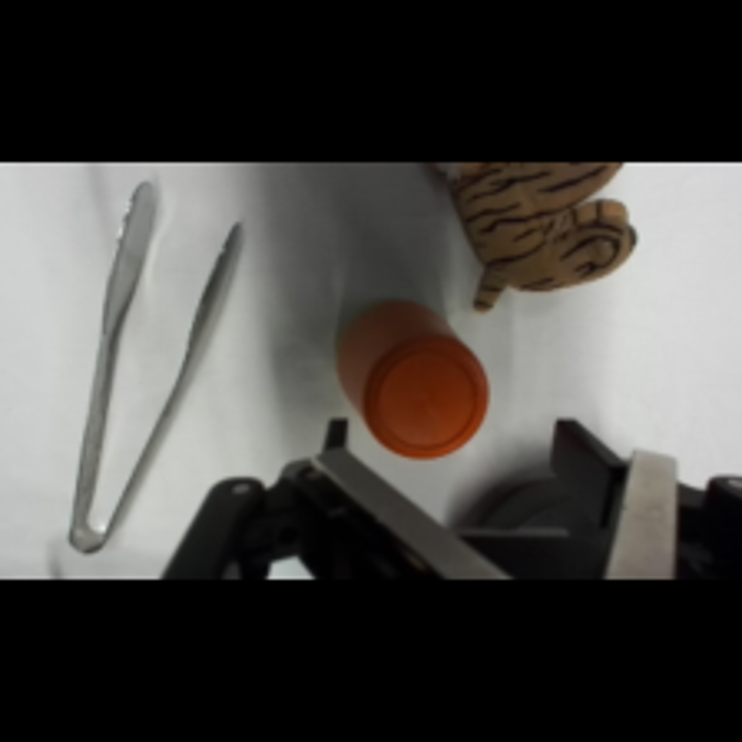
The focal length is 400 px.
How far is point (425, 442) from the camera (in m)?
0.191
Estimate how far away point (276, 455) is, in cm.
28.1
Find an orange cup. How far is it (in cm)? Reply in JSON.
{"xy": [412, 382], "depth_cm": 18.5}
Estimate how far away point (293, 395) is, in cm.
27.3
